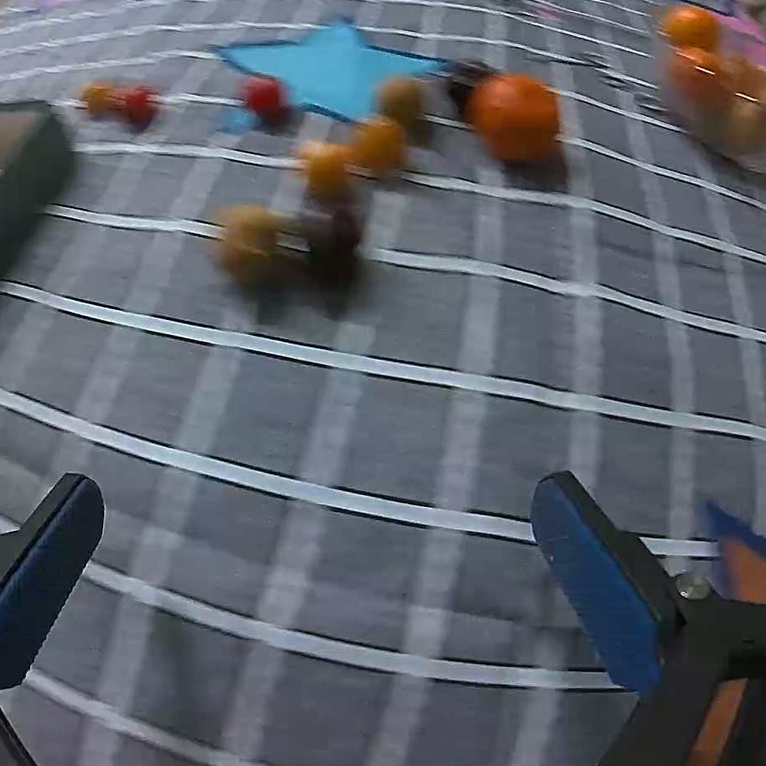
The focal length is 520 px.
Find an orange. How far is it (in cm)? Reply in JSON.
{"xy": [511, 111], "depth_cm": 17.8}
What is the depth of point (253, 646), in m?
0.119
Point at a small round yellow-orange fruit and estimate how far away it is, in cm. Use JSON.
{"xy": [377, 145], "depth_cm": 18.7}
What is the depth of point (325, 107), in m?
0.224
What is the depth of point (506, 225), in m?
0.182
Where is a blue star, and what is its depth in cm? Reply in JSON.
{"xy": [330, 73], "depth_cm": 23.9}
